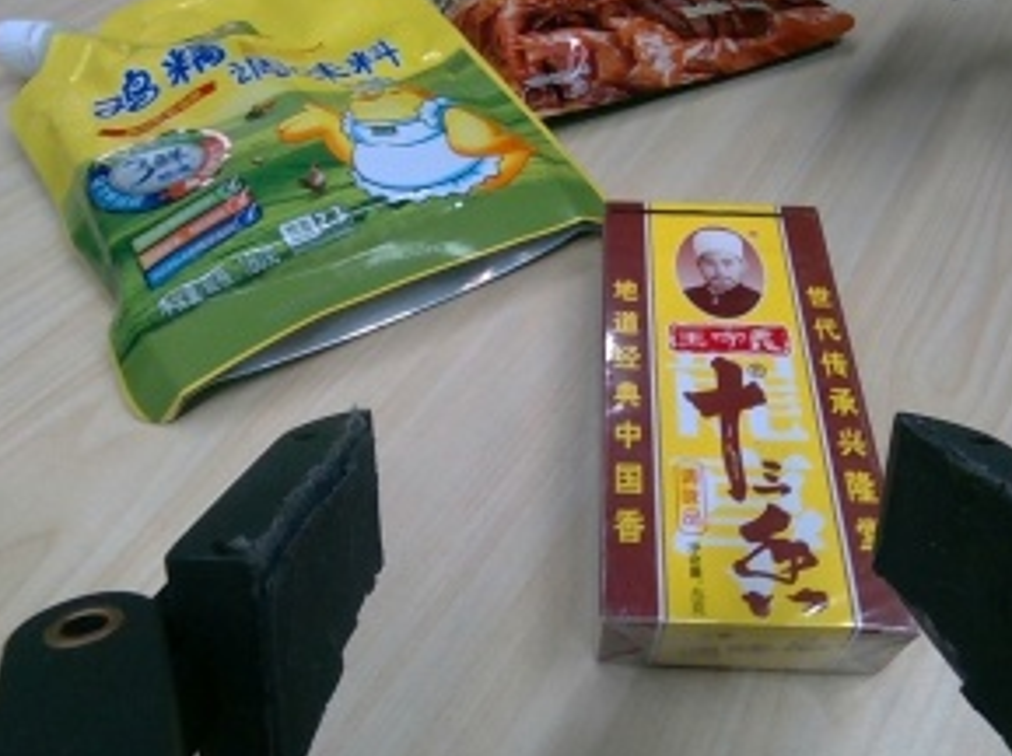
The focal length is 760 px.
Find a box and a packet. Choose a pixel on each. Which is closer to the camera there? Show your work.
Box: pixel (740, 586), depth: about 13.9 cm
Packet: pixel (302, 173), depth: about 21.2 cm
Comparison: 13.9 < 21.2
Closer: box
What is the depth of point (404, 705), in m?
0.15
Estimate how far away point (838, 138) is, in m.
0.27
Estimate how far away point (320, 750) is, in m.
0.15
